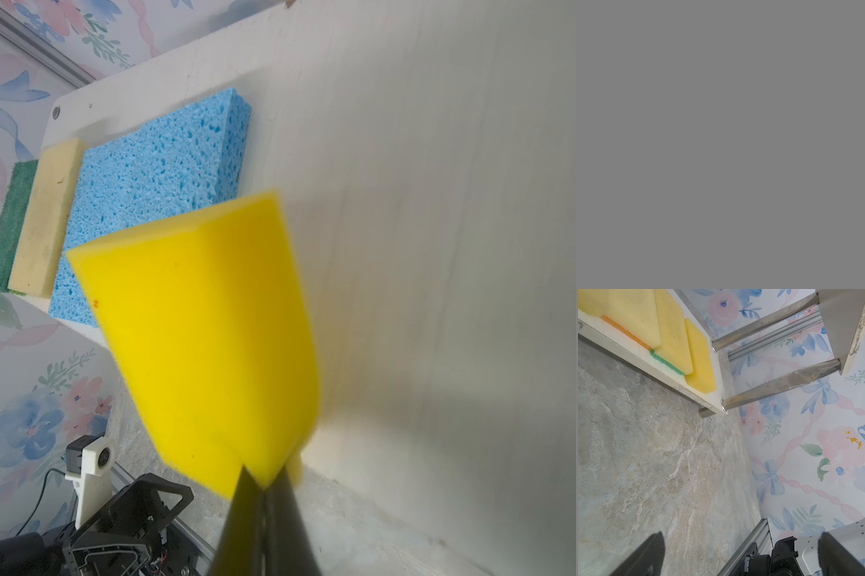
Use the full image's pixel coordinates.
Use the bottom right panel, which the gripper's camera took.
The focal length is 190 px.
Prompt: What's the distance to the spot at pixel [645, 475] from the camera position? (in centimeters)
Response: 28.9 centimeters

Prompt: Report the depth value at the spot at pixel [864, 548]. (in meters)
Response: 0.350 meters

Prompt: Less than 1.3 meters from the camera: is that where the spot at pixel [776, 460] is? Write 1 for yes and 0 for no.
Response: 1

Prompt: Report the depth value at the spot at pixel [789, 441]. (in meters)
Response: 0.775 meters

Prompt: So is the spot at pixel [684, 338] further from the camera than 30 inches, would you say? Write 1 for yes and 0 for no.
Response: 0

